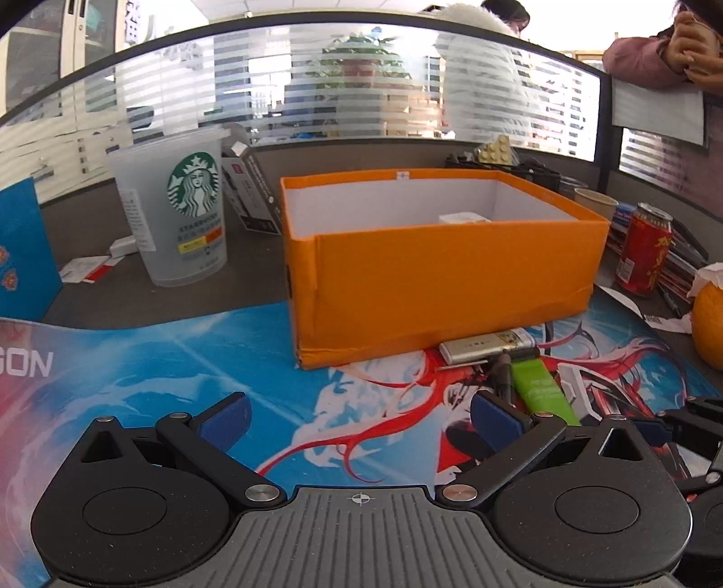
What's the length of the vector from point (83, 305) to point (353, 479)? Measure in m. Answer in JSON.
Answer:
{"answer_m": 0.411}
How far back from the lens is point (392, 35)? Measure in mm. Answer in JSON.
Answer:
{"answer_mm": 400}
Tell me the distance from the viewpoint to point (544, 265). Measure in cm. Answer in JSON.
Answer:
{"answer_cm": 24.7}
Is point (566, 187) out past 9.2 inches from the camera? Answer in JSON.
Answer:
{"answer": true}
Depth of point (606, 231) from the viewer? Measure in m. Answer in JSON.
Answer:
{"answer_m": 0.250}
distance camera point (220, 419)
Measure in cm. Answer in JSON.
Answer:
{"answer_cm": 10.8}
